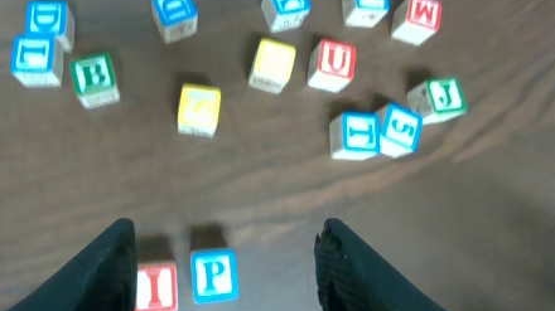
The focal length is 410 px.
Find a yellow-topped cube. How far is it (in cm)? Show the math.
Position in the image: (199, 103)
Endpoints: (195, 134), (202, 86)
Apparent span = sqrt((202 - 195)^2 + (134 - 86)^2) = 49 px
Real span: about 3.7 cm
Depth = focal length * real span / apparent span = 410 * 3.7 / 49 = 31.0 cm
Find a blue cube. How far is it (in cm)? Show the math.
Position in the image: (213, 265)
Endpoints: (191, 278), (237, 274)
Apparent span = sqrt((237 - 191)^2 + (278 - 274)^2) = 46 px
Real span: about 3.1 cm
Depth = focal length * real span / apparent span = 410 * 3.1 / 46 = 27.6 cm
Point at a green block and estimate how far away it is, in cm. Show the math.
Position in the image: (92, 67)
Endpoints: (72, 78), (113, 69)
Apparent span = sqrt((113 - 72)^2 + (78 - 69)^2) = 42 px
Real span: about 3.1 cm
Depth = focal length * real span / apparent span = 410 * 3.1 / 42 = 30.3 cm
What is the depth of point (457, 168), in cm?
35.2
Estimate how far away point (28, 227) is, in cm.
30.0
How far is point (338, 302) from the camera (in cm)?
7.9
